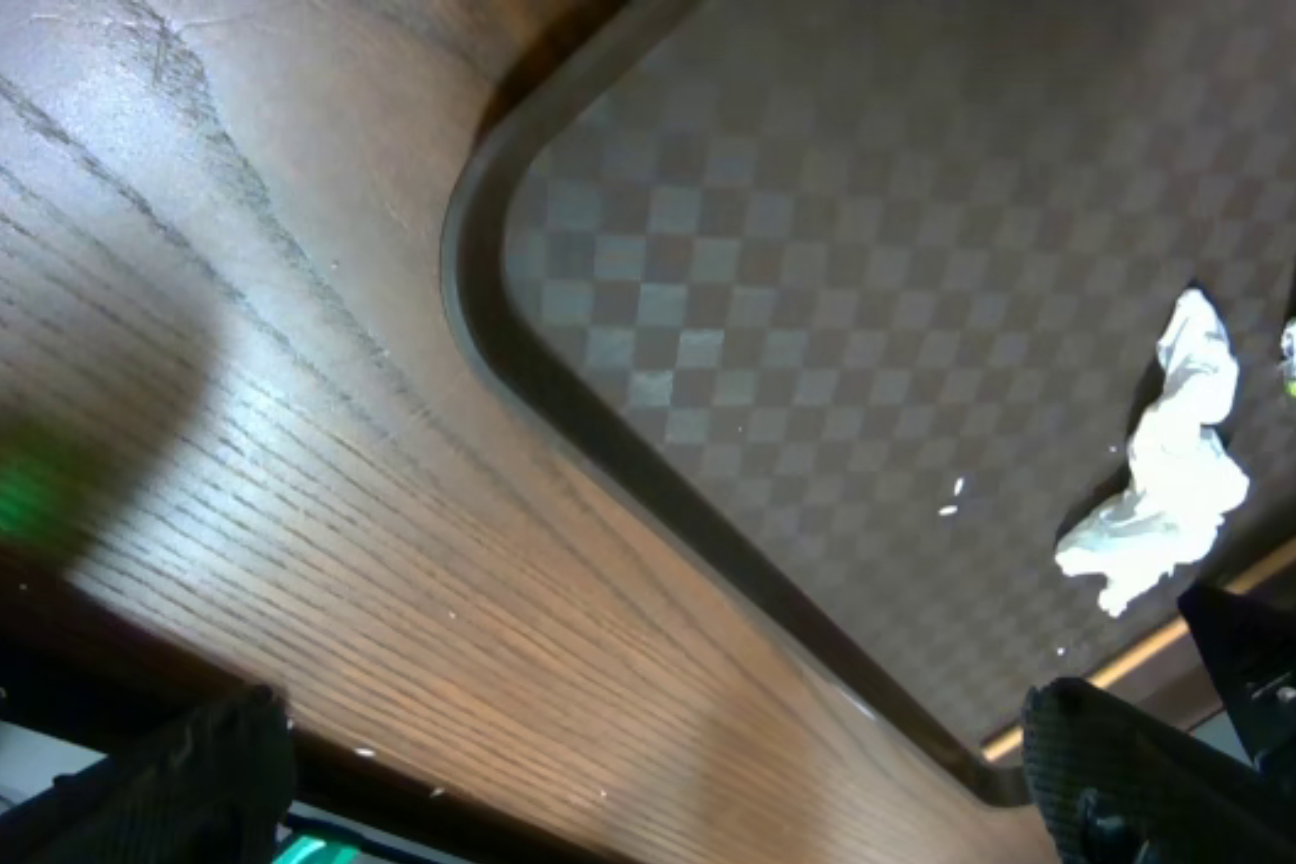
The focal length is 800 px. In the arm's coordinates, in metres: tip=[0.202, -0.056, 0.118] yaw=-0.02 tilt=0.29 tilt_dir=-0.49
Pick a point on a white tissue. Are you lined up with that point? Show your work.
White tissue: at (1149, 531)
Spot straight below the gripper: (515, 302)
Offset right in the picture ~ 0.219 m
Offset up in the picture ~ -0.105 m
Picture right, in the arm's axes = (cos(yaw), sin(yaw)) = (cos(-0.02), sin(-0.02)) = (1.000, -0.020)
Picture up, in the arm's axes = (-sin(yaw), cos(yaw)) = (0.020, 1.000)
Move = offset right * picture right + offset up * picture up = 0.219 * (1.000, -0.020) + (-0.105) * (0.020, 1.000) = (0.217, -0.109) m
Goal = tip + move = (0.202, -0.056) + (0.217, -0.109) = (0.419, -0.165) m
Length of the move = sqrt(0.217**2 + (-0.109)**2) = 0.243 m
Lined up (within 0.02 m)? 0.243 >= 0.02, so no
